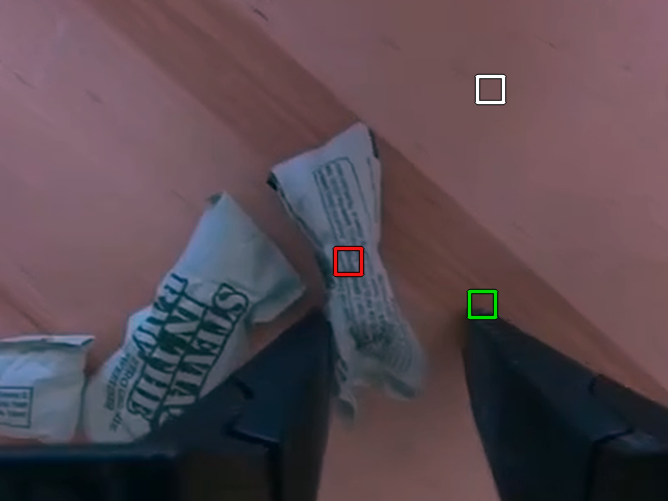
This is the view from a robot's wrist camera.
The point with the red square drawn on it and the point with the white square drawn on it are 4.5 centimeters apart.
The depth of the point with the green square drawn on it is 10.7 centimeters.
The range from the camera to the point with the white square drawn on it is 10.4 centimeters.
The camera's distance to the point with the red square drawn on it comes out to 9.7 centimeters.
